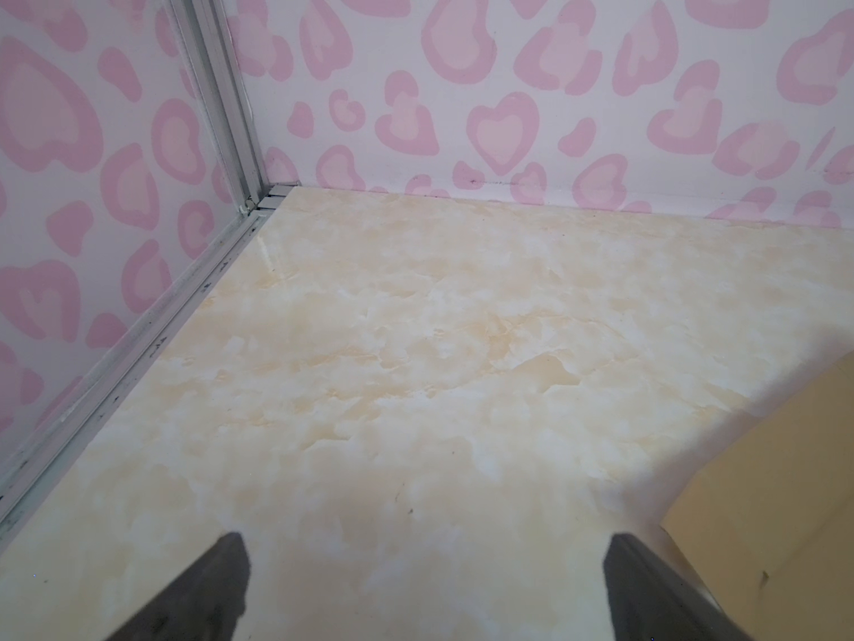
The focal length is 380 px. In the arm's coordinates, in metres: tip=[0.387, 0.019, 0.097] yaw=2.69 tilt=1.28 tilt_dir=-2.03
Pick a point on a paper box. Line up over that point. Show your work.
Paper box: pixel (848, 497)
Going straight down, the gripper lands at: (423, 635)
Gap right in the image ≈ 0.226 m
Gap up in the image ≈ 0.055 m
Image right, in the arm's axes = (cos(yaw), sin(yaw)) = (cos(2.69), sin(2.69)) = (-0.900, 0.436)
Image up, in the arm's axes = (-sin(yaw), cos(yaw)) = (-0.436, -0.900)
Move = gap right · image right + gap up · image up = 0.226 · (-0.900, 0.436) + 0.055 · (-0.436, -0.900) = (-0.227, 0.049) m
New position = tip + move = (0.387, 0.019) + (-0.227, 0.049) = (0.160, 0.068) m
Distance to move = √((-0.227)² + 0.049²) = 0.232 m
Already lined up (within 0.02 m)? 0.232 ≥ 0.02, so no
